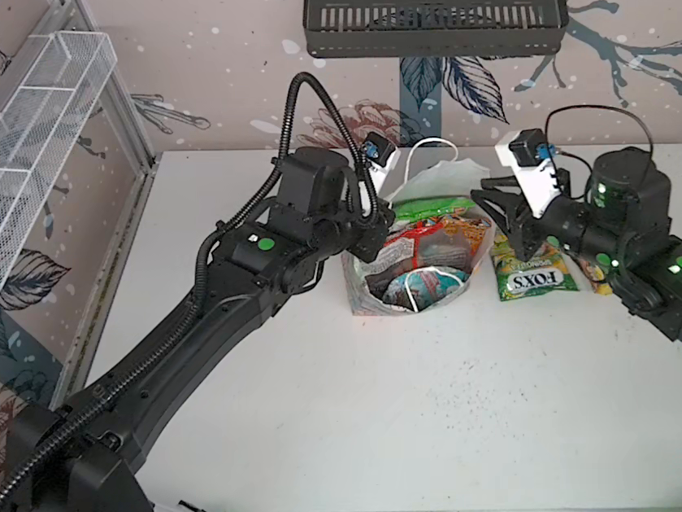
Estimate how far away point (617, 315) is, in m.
0.99
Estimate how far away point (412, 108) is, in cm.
120.2
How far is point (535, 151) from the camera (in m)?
0.60
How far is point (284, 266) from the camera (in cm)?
55.0
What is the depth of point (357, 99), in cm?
118.6
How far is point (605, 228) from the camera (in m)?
0.58
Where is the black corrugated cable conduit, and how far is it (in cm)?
(275, 169), 60.0 cm
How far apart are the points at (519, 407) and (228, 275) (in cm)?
55.3
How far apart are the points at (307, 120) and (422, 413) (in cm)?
63.2
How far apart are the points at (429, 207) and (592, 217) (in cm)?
30.5
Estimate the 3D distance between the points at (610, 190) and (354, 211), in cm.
28.7
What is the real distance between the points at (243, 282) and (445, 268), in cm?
45.0
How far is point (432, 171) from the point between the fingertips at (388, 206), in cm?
8.0
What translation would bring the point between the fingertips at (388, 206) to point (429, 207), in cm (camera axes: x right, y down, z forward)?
5.9, 0.1, 5.7
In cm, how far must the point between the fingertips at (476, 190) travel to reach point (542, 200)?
10.6
